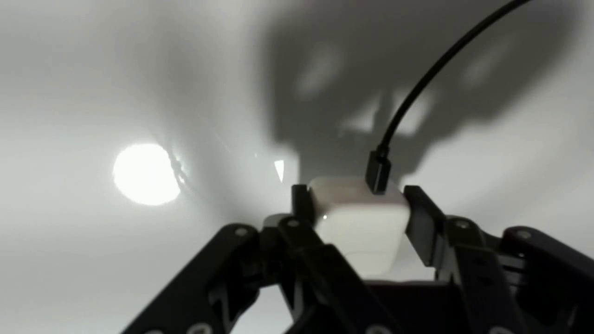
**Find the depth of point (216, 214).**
18.5 cm

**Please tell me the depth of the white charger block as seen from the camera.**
15.2 cm

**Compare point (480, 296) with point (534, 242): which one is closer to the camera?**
Point (480, 296)

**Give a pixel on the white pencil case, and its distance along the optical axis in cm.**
Not in frame

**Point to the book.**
No book in view

